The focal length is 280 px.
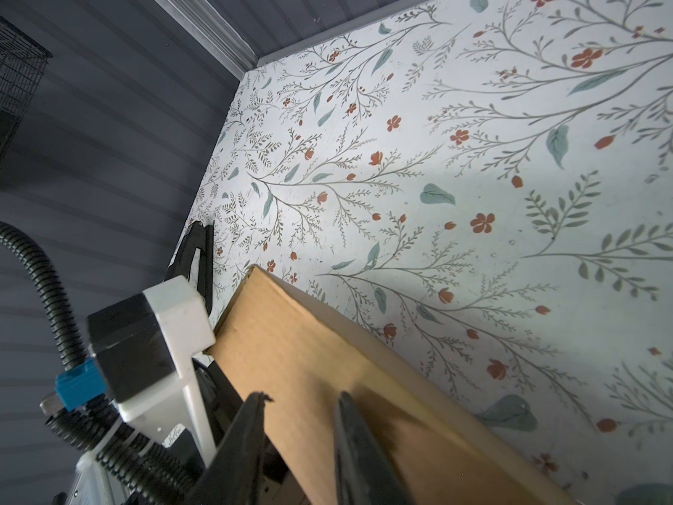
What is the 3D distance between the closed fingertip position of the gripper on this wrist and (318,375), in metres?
0.013

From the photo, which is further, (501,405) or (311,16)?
(311,16)

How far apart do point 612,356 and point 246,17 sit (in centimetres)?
64.0

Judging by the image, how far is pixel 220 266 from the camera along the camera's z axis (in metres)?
0.423

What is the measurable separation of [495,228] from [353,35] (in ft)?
1.067

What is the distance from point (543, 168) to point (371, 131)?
0.167 metres

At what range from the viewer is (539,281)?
211mm

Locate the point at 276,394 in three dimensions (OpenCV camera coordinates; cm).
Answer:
(-2.4, 5.1, 10.8)

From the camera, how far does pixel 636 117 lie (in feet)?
0.685

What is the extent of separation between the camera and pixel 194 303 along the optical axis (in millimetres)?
117

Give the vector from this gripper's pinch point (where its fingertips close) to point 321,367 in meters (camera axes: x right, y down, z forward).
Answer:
(0.008, -0.010, 0.008)

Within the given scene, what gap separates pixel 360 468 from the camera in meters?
0.067

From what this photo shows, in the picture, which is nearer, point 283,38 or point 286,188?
point 286,188

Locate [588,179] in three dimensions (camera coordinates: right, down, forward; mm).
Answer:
(166, -46, 213)

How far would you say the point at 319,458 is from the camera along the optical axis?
0.093 m

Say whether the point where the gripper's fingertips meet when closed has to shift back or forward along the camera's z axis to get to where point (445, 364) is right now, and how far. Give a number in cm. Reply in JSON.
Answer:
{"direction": "forward", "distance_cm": 13.2}

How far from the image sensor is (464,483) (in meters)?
0.078

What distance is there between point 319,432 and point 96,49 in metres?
0.606

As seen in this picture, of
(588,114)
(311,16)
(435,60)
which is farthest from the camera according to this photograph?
(311,16)

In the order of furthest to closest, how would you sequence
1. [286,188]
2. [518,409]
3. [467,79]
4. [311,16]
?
1. [311,16]
2. [286,188]
3. [467,79]
4. [518,409]

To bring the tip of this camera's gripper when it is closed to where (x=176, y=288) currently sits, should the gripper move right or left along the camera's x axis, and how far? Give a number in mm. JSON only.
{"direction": "left", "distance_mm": 59}

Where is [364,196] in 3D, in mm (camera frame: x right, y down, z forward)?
(28, -56, 309)

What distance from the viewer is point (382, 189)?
300mm

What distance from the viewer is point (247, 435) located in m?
0.071

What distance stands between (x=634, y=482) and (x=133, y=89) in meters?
0.691

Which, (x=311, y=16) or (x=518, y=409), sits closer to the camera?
(x=518, y=409)

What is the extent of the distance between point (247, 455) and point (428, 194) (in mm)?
248
